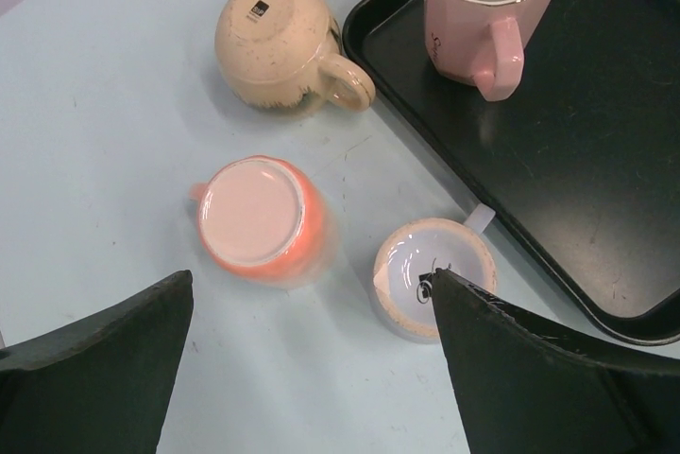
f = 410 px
How far in front of the tool tip does the glossy orange ceramic mug seen at column 267, row 227 sit along the approach axis, ignoring sideways offset? Report lengths in mm. That'd be 84 millimeters.
Operator question: is the glossy orange ceramic mug seen at column 267, row 227 on the right of the gripper? Return a boolean. false
Along the line the hand is pointing, how far ahead of the fingertips does the tray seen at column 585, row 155 lie? Report lengths in mm. 159 millimeters in the pointing direction.
lateral delta fingertips to the tray
Report lengths in mm. Probably 207 millimeters to the right.
